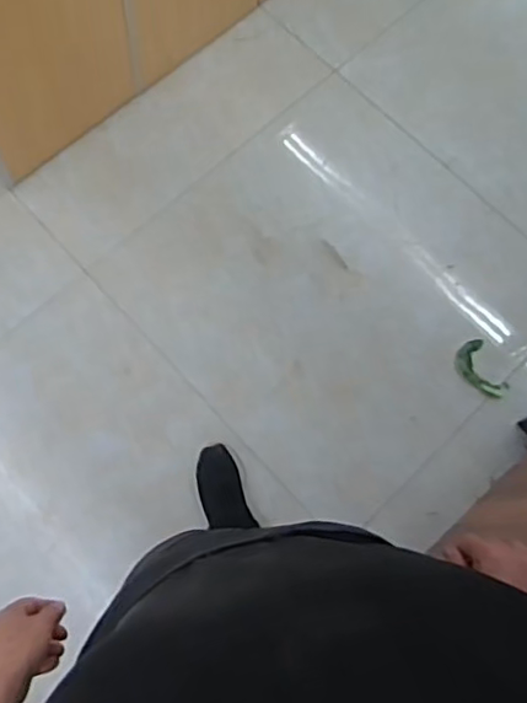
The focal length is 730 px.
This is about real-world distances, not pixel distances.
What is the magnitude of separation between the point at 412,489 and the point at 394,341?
30.9 cm

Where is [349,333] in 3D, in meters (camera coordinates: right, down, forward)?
(0.183, -0.040, 1.583)

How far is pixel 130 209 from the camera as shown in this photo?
1.610 meters

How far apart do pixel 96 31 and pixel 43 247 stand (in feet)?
1.542

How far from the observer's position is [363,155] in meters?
1.661

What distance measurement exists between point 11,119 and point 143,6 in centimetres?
36.1

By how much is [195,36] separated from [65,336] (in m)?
0.760

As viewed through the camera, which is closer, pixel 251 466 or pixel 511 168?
pixel 251 466

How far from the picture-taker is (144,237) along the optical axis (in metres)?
1.601

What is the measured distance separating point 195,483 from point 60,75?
34.76 inches

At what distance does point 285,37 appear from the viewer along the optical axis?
171.5cm

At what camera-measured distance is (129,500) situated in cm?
146.8

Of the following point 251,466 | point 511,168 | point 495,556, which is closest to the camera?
point 495,556

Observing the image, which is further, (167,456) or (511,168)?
(511,168)

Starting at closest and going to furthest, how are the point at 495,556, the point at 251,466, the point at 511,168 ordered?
the point at 495,556, the point at 251,466, the point at 511,168

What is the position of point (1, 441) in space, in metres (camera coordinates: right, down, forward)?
(-0.530, 0.183, 1.464)

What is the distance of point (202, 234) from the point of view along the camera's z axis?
5.240 ft

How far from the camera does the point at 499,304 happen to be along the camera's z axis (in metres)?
1.657

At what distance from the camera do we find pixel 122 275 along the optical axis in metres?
1.586

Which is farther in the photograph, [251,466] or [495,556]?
[251,466]

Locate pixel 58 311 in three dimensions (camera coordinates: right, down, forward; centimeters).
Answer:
(-44.4, -8.6, 155.2)

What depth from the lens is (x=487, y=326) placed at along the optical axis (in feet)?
5.283

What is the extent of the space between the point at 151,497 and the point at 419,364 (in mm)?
620
